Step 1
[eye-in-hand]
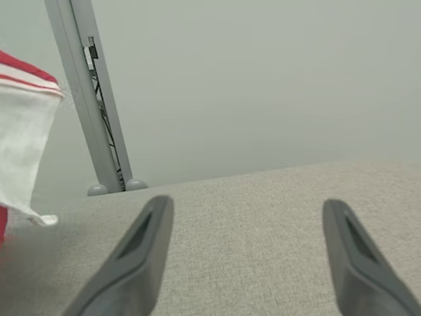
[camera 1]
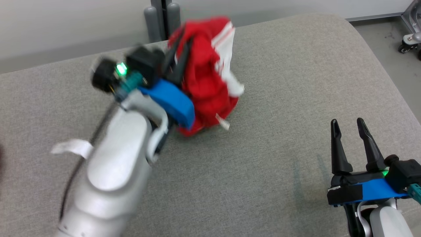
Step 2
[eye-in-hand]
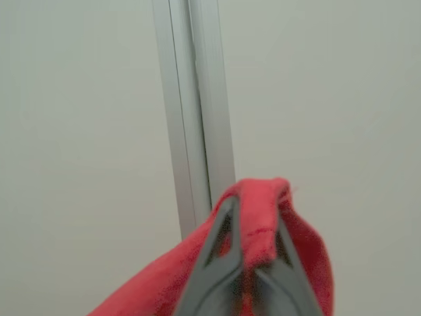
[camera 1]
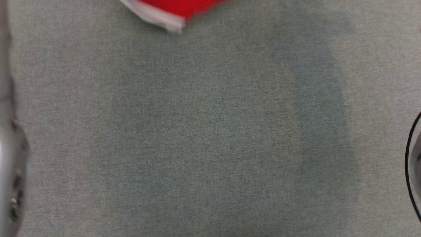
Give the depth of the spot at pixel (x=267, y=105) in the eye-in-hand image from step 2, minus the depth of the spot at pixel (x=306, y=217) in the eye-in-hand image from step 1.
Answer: 2.6 inches
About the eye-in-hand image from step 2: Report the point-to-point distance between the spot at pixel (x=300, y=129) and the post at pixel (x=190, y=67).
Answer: About 5.4 inches
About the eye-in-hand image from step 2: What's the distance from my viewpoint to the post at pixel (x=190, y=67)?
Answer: About 16.8 inches
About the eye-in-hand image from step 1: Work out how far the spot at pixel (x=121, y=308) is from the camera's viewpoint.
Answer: About 2.9 inches
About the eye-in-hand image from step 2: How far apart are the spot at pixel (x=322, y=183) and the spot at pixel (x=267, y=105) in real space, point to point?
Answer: About 4.0 inches
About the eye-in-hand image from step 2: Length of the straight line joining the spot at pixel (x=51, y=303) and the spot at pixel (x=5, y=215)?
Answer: About 4.8 inches
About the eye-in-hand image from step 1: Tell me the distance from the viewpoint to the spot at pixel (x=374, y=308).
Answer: About 2.8 inches
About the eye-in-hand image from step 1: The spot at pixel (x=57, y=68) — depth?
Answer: About 25.8 inches
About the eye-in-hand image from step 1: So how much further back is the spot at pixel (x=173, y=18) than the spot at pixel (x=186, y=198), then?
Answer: About 8.8 inches
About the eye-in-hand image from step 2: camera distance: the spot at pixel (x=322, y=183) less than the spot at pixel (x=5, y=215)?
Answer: Yes
